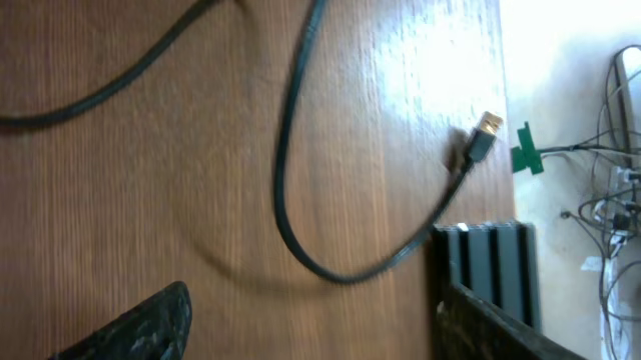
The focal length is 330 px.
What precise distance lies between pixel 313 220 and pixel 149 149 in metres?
0.114

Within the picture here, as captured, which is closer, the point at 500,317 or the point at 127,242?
the point at 500,317

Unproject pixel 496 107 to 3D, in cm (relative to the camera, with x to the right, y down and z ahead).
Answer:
(12.5, -5.0, 22.6)

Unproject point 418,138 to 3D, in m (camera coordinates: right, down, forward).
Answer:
(0.068, -0.027, 0.221)

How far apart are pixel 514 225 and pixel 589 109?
90.6 centimetres

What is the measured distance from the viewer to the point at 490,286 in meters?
0.204

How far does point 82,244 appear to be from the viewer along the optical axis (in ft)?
0.656

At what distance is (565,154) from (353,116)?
905mm

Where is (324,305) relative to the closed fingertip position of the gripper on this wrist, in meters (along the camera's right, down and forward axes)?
(0.004, 0.048, 0.118)

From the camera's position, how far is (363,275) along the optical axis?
0.697 ft

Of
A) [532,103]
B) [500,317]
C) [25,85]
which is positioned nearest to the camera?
[500,317]

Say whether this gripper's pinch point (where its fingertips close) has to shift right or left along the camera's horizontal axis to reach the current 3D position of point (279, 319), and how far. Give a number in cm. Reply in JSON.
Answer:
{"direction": "left", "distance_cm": 2.4}

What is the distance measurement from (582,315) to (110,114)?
112.5 cm

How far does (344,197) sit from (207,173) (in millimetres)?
89

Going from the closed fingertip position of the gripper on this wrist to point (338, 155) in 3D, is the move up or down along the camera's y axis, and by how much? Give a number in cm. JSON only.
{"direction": "up", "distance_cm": 5.0}

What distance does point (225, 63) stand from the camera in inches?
8.31

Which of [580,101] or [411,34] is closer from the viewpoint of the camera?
[411,34]

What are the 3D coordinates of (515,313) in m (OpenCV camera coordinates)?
(0.126, 0.086, 0.205)

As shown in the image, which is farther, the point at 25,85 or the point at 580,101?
the point at 580,101

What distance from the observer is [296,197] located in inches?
8.34

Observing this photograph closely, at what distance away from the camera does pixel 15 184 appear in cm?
19.8

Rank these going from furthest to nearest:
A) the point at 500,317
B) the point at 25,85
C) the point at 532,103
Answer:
the point at 532,103 > the point at 25,85 > the point at 500,317

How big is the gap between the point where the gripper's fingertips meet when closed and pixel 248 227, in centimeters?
12.2

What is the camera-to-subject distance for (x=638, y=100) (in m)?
0.864

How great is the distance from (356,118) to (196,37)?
11.7 cm

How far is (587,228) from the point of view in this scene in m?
0.861

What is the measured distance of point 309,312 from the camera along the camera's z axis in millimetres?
211
